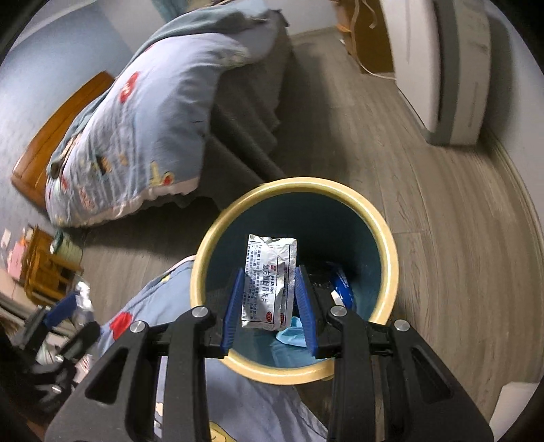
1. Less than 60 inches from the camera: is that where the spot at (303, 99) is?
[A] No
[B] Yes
[B] Yes
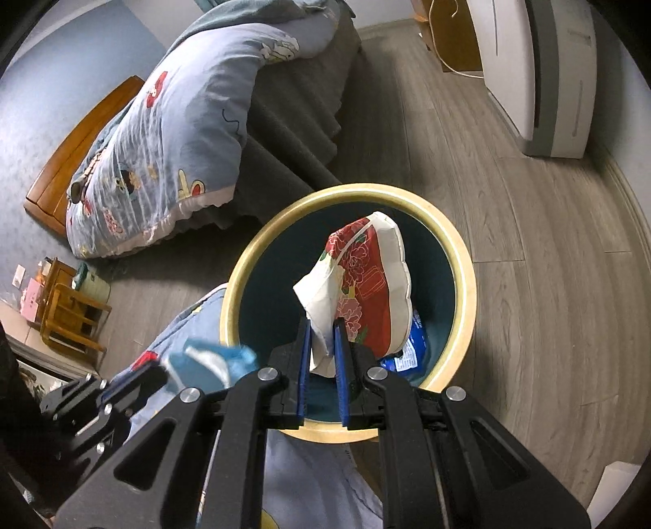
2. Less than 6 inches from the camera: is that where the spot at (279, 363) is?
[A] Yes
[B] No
[A] Yes
